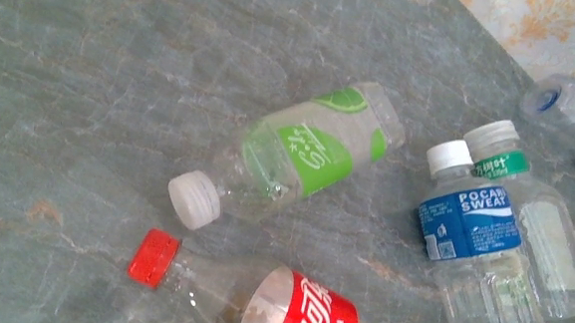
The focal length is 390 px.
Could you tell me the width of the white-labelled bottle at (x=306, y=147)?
About 5.2 cm, judging by the image.
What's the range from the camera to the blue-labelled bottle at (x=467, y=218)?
Approximately 27.5 cm.
